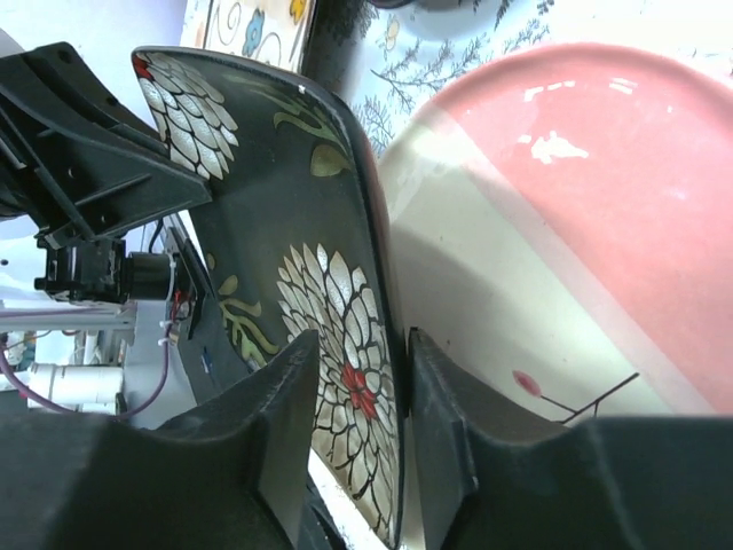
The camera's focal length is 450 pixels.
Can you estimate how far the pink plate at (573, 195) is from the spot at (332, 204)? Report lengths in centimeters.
Approx. 8 cm.
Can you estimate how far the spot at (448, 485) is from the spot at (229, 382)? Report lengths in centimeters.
Approx. 39 cm.
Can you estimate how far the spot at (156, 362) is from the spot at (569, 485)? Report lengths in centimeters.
Approx. 75 cm.
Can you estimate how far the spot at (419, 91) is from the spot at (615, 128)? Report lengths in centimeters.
Approx. 11 cm.
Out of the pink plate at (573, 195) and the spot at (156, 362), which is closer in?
The pink plate at (573, 195).
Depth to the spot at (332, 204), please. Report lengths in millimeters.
Approx. 150 mm.
